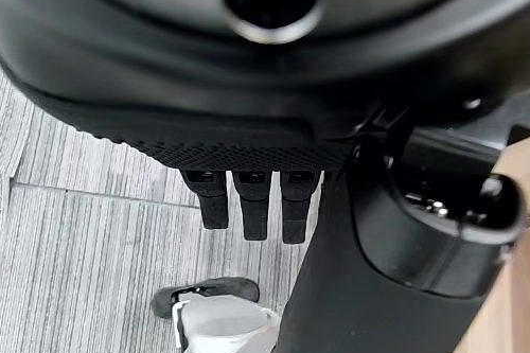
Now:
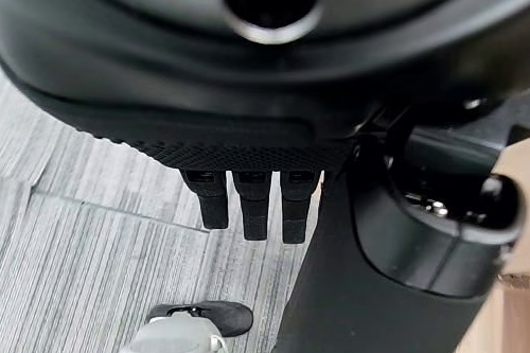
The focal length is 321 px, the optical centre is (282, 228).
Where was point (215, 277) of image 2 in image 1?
[215, 254]
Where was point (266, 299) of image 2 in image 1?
[270, 271]
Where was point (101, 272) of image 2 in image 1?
[97, 262]
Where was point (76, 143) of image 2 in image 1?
[50, 126]
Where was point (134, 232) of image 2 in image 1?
[124, 216]
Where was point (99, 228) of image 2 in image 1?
[87, 216]
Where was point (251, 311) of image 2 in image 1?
[256, 283]
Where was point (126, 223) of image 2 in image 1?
[115, 207]
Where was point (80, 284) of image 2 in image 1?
[77, 277]
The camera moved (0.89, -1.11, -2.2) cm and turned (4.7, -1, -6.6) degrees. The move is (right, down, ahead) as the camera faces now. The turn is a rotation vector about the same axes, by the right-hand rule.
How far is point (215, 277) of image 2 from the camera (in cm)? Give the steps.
Same point in image 1: (215, 254)
Lens distortion: small
With the camera's turn undone = (215, 254) rotated by (-4.7, 1, 6.6) degrees = (216, 273)
Disparity in y = 273 - 277 = -4 px, too small to triangulate
Estimated depth: about 60.5 cm
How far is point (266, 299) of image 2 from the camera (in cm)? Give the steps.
Same point in image 1: (270, 271)
Lens distortion: small
With the camera's turn undone = (270, 271) rotated by (-4.7, 1, 6.6) degrees = (269, 297)
Disparity in x = 269 - 266 = 3 px, too small to triangulate
Estimated depth: about 61.6 cm
